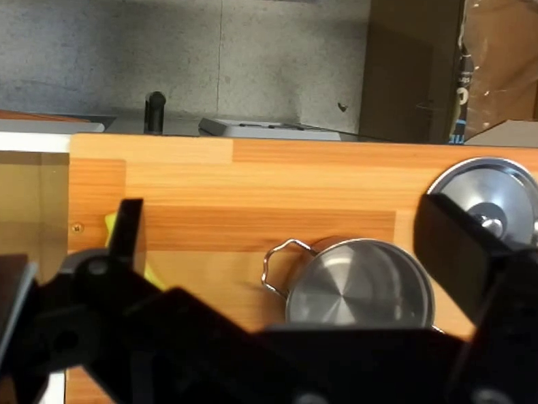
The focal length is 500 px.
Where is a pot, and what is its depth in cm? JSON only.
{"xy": [359, 283], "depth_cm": 34.9}
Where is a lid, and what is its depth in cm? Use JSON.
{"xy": [487, 183], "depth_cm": 35.2}
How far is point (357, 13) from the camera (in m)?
0.937
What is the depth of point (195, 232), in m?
0.335
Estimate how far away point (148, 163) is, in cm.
32.8
